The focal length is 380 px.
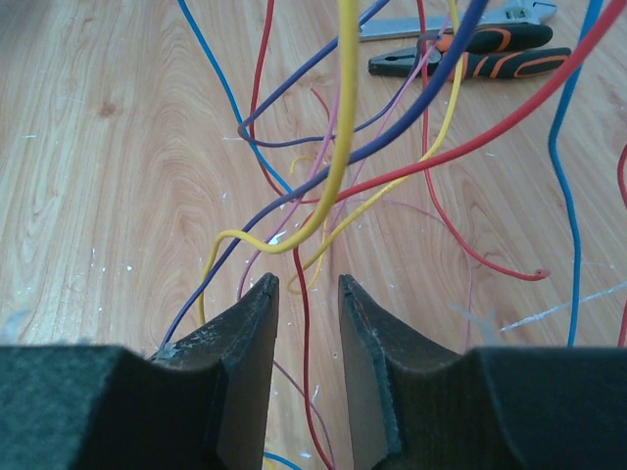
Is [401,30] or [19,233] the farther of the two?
[401,30]

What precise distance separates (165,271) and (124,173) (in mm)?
85

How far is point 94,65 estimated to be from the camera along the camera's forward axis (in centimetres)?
32.3

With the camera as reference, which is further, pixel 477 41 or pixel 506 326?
pixel 477 41

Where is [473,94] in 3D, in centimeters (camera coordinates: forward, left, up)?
(34.4, -14.8, 12.6)

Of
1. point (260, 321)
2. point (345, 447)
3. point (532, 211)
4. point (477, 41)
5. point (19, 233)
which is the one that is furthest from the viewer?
point (477, 41)

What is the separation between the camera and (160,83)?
0.317m

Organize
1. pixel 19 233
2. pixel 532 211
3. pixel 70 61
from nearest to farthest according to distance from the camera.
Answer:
pixel 19 233 < pixel 532 211 < pixel 70 61

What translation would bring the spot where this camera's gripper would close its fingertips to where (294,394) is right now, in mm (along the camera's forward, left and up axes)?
(48, 2, -64)

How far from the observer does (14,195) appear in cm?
24.8

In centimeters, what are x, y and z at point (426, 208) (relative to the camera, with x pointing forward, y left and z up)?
(27.0, -8.2, 1.7)

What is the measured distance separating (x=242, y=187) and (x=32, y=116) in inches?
6.85

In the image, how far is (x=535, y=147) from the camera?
1.027 feet

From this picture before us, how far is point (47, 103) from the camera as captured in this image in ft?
0.965

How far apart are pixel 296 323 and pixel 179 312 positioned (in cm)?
6.6

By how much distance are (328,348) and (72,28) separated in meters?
0.367

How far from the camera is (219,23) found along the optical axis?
371 millimetres

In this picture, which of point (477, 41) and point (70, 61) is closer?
point (70, 61)

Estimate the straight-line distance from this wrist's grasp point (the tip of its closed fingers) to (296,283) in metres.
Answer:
0.083

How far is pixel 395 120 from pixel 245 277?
7.22 inches

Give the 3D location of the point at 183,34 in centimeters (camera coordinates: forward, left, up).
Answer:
(35.6, 12.0, 18.7)

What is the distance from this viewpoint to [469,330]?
22.4 cm

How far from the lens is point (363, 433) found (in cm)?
7.6

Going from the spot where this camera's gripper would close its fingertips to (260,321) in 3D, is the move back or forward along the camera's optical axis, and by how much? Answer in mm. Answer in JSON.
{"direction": "back", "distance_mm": 54}

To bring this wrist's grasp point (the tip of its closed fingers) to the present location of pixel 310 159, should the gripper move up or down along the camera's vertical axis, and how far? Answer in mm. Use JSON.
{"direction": "up", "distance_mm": 74}

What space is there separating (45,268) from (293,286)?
0.480ft

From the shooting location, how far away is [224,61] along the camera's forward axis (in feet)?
1.114
